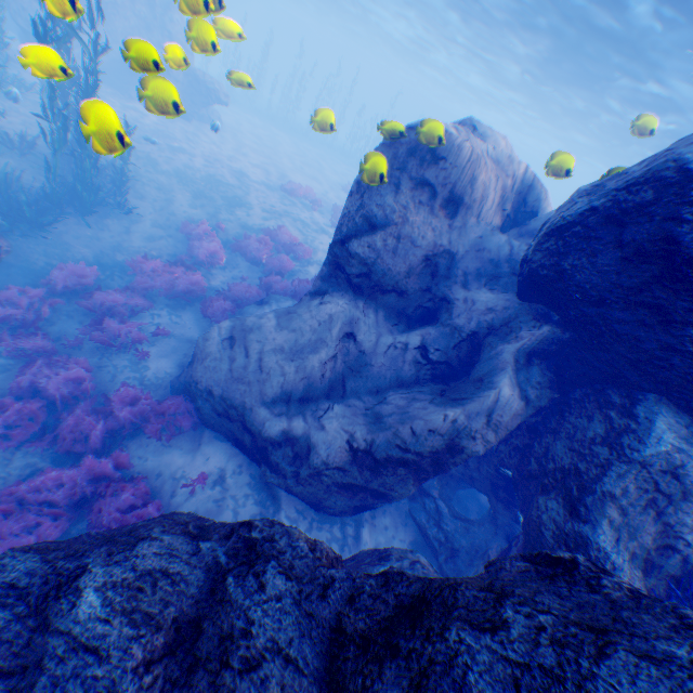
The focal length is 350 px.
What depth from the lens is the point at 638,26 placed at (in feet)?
44.3

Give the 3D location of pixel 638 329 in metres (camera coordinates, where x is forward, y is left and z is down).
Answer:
(4.78, -4.02, -0.23)

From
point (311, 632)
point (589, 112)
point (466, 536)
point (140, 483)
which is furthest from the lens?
point (589, 112)

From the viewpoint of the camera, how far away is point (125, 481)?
718 centimetres

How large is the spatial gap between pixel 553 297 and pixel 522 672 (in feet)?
17.4

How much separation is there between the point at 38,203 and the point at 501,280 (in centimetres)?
1471

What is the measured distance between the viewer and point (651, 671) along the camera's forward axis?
182 centimetres

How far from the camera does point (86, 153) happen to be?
37.4 feet

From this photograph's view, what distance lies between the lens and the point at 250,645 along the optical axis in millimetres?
2670

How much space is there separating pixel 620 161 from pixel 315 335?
45.3 metres

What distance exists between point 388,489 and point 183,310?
880 centimetres

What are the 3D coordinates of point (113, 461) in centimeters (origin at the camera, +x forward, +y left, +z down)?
(730, 492, 243)

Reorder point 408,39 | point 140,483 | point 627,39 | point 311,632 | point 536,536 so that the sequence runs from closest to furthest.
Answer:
point 311,632, point 536,536, point 140,483, point 627,39, point 408,39

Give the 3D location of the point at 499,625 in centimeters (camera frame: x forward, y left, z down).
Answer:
(217, -96, 175)

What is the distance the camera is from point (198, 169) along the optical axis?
1806 cm

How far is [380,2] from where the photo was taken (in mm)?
28766

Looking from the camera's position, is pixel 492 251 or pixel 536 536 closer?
pixel 536 536

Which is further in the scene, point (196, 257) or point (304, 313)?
point (196, 257)

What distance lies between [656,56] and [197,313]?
21.6 meters

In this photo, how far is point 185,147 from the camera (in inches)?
775

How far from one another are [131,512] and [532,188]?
10.9 meters

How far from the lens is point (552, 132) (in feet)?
134

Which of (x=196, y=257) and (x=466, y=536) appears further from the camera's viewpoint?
(x=196, y=257)
